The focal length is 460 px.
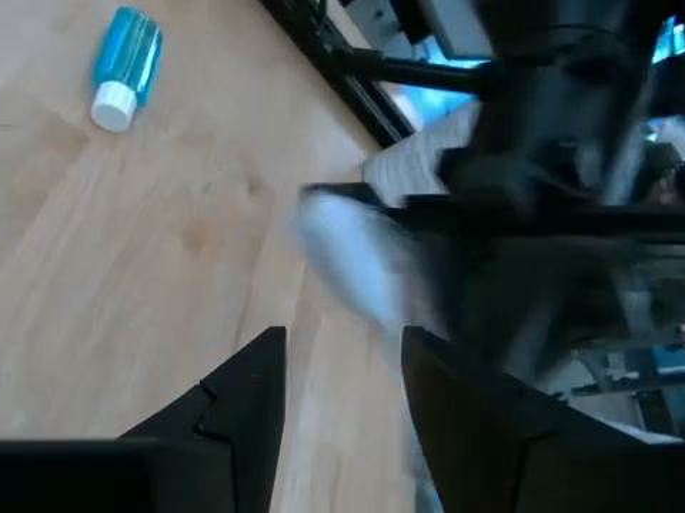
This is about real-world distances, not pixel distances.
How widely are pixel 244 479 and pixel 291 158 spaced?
373 millimetres

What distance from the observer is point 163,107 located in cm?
31.0

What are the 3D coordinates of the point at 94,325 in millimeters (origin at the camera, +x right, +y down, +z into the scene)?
(-127, 35, 225)

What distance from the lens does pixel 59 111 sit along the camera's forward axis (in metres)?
0.245

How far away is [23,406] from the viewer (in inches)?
7.42

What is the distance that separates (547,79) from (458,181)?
4.6 centimetres

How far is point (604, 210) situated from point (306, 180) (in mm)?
306

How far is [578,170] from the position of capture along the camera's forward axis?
5.81 inches

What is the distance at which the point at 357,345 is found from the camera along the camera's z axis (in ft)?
1.341

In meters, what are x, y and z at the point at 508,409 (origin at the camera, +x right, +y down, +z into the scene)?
(0.024, 0.022, 0.068)

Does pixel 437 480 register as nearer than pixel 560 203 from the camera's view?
Yes

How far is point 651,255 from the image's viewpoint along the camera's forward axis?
5.47 inches

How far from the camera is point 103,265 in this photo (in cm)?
23.9

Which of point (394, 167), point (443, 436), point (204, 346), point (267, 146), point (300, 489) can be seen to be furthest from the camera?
point (394, 167)

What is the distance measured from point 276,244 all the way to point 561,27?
9.50 inches

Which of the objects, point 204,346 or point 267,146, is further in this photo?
point 267,146

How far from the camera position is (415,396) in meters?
0.099

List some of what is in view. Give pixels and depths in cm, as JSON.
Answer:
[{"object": "tube", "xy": [127, 66], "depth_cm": 27.3}]
